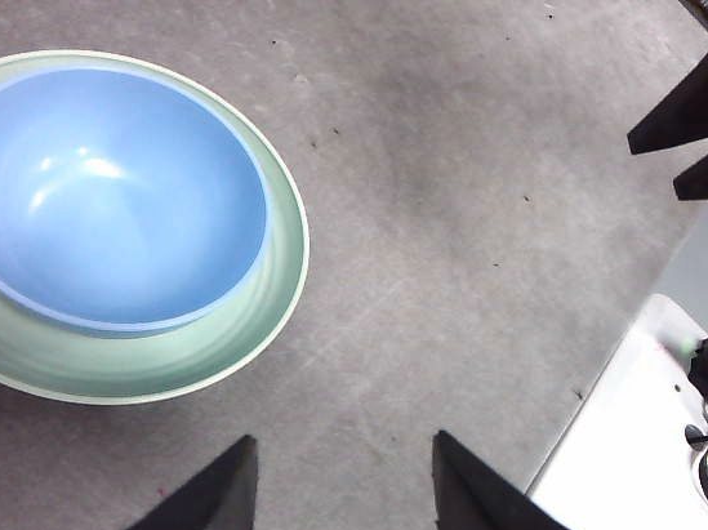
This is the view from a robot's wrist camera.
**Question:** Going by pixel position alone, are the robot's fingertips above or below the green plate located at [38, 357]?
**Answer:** below

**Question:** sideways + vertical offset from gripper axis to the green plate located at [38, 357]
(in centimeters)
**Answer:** 13.0 centimeters to the left, 3.4 centimeters down

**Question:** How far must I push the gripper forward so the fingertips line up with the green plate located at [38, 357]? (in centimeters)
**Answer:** 11.8 centimeters

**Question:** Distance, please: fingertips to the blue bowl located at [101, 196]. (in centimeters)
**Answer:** 23.9 centimeters

